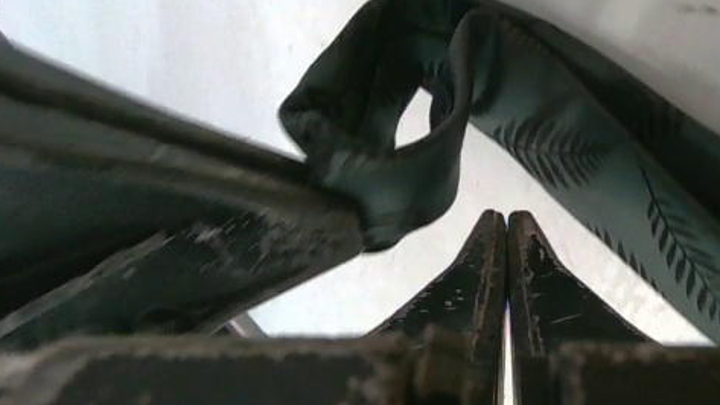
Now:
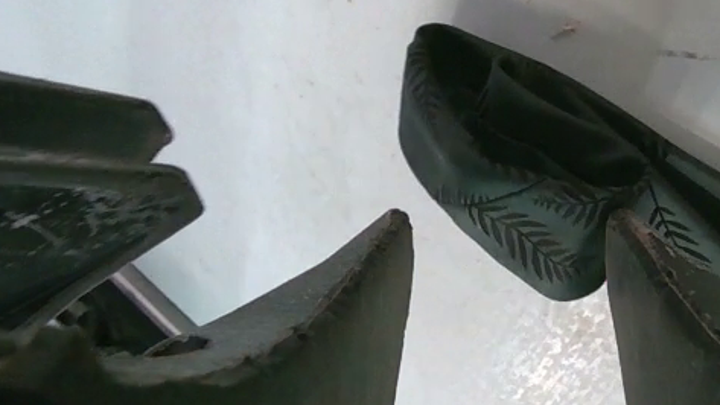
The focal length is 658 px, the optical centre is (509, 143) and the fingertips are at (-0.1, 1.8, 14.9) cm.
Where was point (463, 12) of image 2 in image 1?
out of view
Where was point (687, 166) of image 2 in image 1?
[704, 142]
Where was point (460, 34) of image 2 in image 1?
out of view
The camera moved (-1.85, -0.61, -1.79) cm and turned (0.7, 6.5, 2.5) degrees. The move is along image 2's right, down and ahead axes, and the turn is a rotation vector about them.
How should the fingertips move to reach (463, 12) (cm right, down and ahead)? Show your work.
In image 1: out of view, so can't triangulate
Depth ≈ 18.6 cm
Right of the camera = (x - centre x) * depth / focal length = (463 - 509) * 18.6 / 658 = -1.3 cm
Down from the camera = (y - centre y) * depth / focal length = (12 - 143) * 18.6 / 658 = -3.7 cm
Offset = (right, down, depth) - fingertips = (-1.3, -3.7, 18.6) - (-0.1, 1.8, 14.9) = (-1.2, -5.5, 3.7) cm
Between the fingers? no
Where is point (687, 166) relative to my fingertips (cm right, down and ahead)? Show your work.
In image 1: (704, 142)
Lens distortion: small
Corrected for the turn = (704, 142) rotated by (-0.7, -6.5, -2.5) degrees = (625, 143)
Disparity in x = 625 - 687 = -62 px
Pixels from centre = 625 - 509 = 116 px
Depth = (focal length * move right - pixels from centre * move ahead) / disparity = (658 * (-1.85) - 116 * (-1.79)) / (-62) = (-1217.3 - (-207.64)) / (-62) = -1009.66 / (-62) = 16.3 cm
Right of the camera = (x - centre x) * depth / focal length = (687 - 509) * 16.3 / 658 = 4.4 cm
Down from the camera = (y - centre y) * depth / focal length = (166 - 143) * 16.3 / 658 = 0.6 cm
Offset = (right, down, depth) - fingertips = (4.4, 0.6, 16.3) - (-0.1, 1.8, 14.9) = (4.5, -1.2, 1.4) cm
Between the fingers? no
